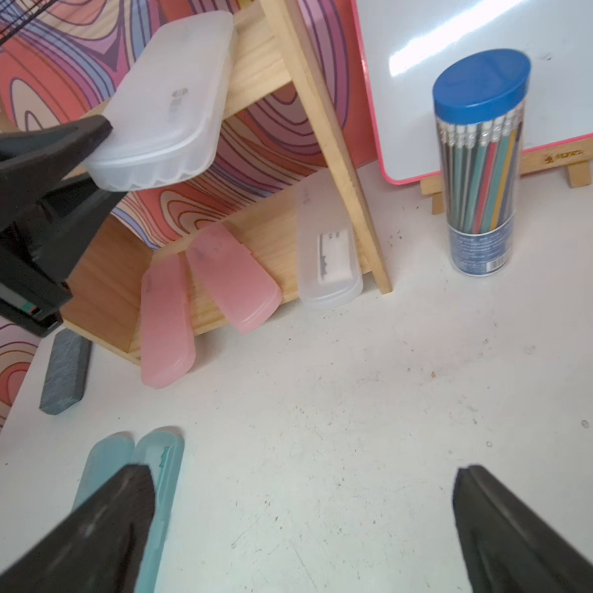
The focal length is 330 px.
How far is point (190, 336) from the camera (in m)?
0.446
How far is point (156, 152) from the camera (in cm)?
18.8
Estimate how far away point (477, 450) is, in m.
0.310
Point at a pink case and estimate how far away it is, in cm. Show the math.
Pixel: (243, 289)
Opposite edges: (210, 295), (253, 258)
Size in pixels = √((253 - 210)² + (295 - 258)²) = 57 px
Actual size ≈ 7.7 cm
Distance from the camera = focal length · actual size / size in pixels = 330 · 7.7 / 57 = 44.6 cm
